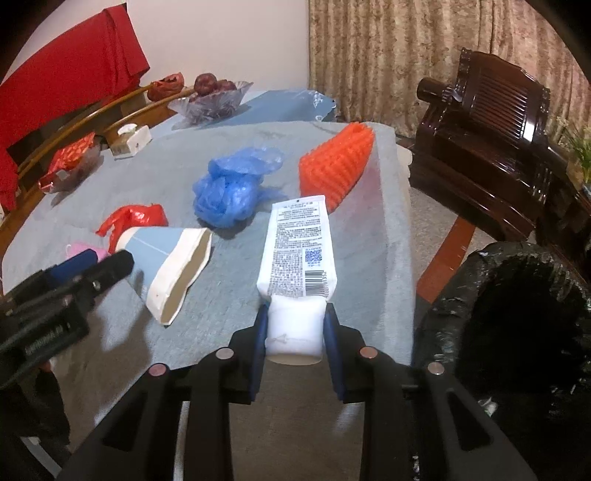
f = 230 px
Q: Q: distance between the white tube at 296,255 and the spot at 177,104?
A: about 67.1cm
Q: Q: distance between the spot at 226,68 and the spot at 403,145?
A: about 160.0cm
Q: Q: distance between the spot at 381,104 and the spot at 396,328?
A: about 218.3cm
Q: Q: distance between the spot at 448,133 and the spot at 300,124?
A: about 101.7cm
Q: In terms of distance from the camera, by what margin does the spot at 403,145 exceed the white tube at 296,255?
A: about 139.6cm
Q: How much distance separates the camera from the spot at 300,124?
A: about 36.7cm
